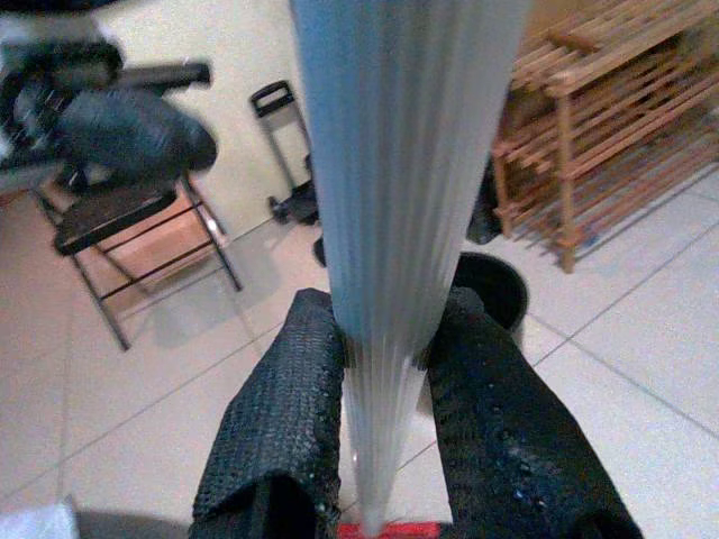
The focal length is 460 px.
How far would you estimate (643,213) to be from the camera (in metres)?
1.12

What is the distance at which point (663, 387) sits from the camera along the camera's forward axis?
0.82 metres

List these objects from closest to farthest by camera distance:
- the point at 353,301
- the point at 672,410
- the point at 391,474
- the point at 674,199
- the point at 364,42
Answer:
the point at 364,42 < the point at 353,301 < the point at 391,474 < the point at 672,410 < the point at 674,199

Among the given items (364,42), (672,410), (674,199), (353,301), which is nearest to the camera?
(364,42)

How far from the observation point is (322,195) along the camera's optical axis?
0.205ft

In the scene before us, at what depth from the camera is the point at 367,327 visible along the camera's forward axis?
0.244ft

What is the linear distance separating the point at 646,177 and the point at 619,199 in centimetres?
13.4

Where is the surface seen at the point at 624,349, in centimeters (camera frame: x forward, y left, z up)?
(89.0, -52.6, -17.5)

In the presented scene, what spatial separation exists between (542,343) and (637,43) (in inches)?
23.94

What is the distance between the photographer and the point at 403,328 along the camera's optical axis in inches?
2.89

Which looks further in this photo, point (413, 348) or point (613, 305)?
point (613, 305)

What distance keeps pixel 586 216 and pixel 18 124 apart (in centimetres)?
123.5

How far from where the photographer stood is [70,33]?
6.78 inches

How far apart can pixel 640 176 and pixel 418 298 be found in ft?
4.47

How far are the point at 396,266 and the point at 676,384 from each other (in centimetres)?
97.3

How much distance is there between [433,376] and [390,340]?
0.02 metres

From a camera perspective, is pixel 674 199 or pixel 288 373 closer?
pixel 288 373

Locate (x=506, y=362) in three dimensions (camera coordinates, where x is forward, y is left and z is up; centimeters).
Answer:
(7.1, -2.3, -1.6)

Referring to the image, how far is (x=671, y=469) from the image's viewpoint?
2.381 feet

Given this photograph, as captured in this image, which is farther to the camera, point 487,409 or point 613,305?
point 613,305

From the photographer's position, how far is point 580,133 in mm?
1008

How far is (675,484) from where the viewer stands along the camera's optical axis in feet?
2.33

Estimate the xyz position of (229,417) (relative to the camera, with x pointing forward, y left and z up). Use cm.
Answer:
(6.4, 1.9, -2.2)
